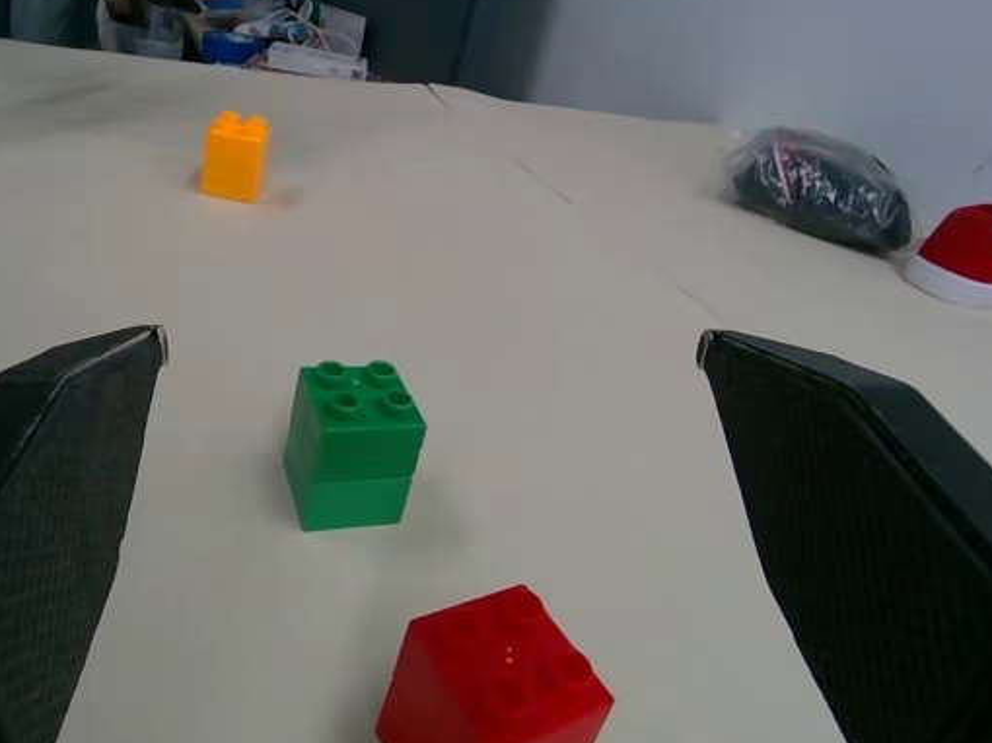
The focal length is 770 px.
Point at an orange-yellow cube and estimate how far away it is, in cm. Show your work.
Location: (234, 160)
Edges: (229, 197), (240, 118)
Size in pixels = √((240 - 229)² + (197 - 118)²) = 80 px
Real size ≈ 4.3 cm
Depth = focal length × real size / size in pixels = 770 × 4.3 / 80 = 41.4 cm
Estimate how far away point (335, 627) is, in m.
0.19
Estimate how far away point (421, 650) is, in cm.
15.1
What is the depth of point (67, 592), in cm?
7.1
